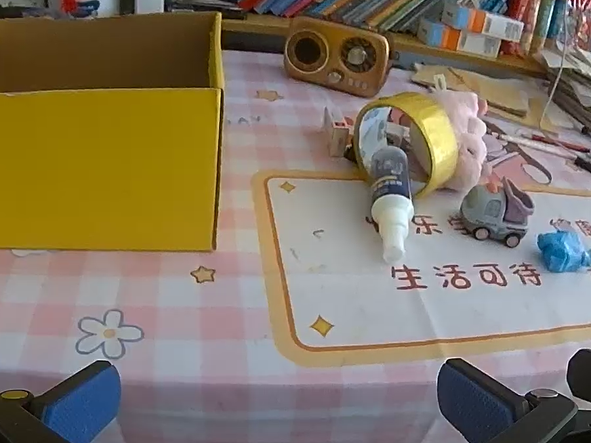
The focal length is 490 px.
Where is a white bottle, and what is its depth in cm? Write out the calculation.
Position in the image: (389, 167)
Edge pixels: (372, 205), (412, 203)
Span in the image = √((412 − 372)² + (205 − 203)²) = 40 px
Real span ≈ 3.1 cm
Distance = focal length × real span / span in the image = 490 × 3.1 / 40 = 38.0 cm
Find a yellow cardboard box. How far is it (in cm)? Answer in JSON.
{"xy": [40, 131], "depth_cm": 26.3}
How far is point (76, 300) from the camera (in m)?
0.289
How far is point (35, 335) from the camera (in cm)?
26.3
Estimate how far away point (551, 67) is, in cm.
68.0
